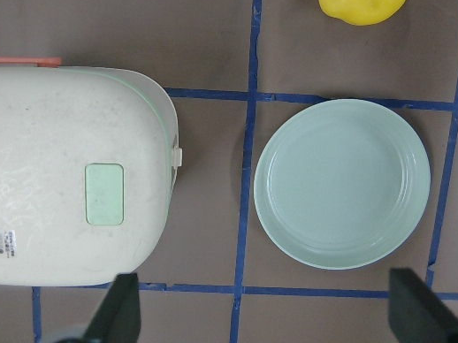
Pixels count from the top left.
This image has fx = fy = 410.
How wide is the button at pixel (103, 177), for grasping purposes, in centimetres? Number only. 2.5
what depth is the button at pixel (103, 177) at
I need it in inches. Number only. 11.2
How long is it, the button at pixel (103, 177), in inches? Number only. 1.7
